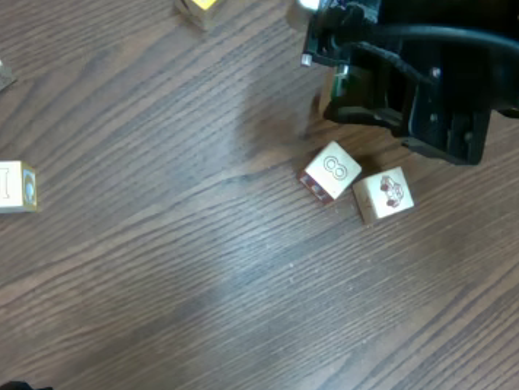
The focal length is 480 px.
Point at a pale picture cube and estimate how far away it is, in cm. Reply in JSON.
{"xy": [3, 183], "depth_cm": 30.1}
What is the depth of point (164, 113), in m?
0.348
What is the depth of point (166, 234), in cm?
34.4
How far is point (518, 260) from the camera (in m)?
0.379
